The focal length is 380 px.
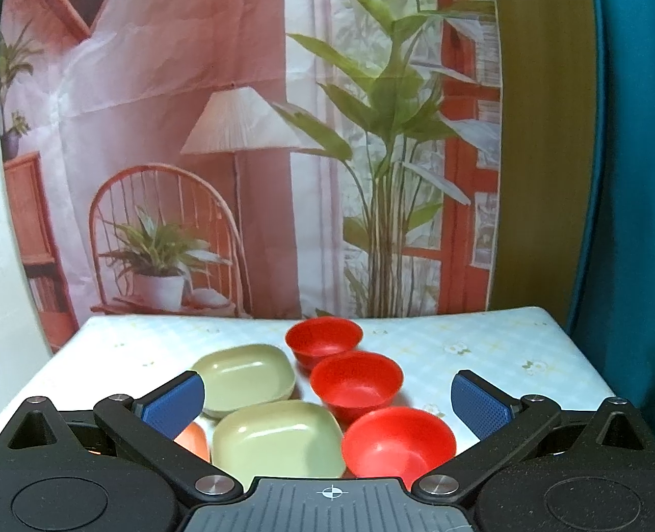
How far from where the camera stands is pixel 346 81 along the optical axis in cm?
63.3

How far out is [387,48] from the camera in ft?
1.970

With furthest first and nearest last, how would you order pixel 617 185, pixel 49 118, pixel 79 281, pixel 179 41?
1. pixel 79 281
2. pixel 49 118
3. pixel 179 41
4. pixel 617 185

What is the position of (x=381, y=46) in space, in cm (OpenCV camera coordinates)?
(9.5, -39.5, 60.1)

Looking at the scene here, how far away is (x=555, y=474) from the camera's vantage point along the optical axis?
51 millimetres

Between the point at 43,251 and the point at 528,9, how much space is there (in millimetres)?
1298

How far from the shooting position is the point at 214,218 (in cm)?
75.9

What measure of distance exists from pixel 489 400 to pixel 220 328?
66.4 centimetres

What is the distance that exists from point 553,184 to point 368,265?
0.431 metres

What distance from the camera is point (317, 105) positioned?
25.78 inches

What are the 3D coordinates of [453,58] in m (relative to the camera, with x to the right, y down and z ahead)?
(0.226, -0.376, 0.590)

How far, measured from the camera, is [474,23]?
1.830 ft

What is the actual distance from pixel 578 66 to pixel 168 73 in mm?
845

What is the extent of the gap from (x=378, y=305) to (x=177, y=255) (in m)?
0.449

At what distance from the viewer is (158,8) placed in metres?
0.604

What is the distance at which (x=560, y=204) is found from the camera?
703 mm

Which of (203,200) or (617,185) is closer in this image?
(617,185)

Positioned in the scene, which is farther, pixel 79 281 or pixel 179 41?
pixel 79 281

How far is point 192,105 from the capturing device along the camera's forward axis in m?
0.676

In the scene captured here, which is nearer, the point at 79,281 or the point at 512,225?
the point at 512,225

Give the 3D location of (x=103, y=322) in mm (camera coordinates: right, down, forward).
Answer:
(-499, 121, 741)

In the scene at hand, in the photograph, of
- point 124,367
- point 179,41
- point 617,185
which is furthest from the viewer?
point 179,41

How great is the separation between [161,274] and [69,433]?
2.714 ft
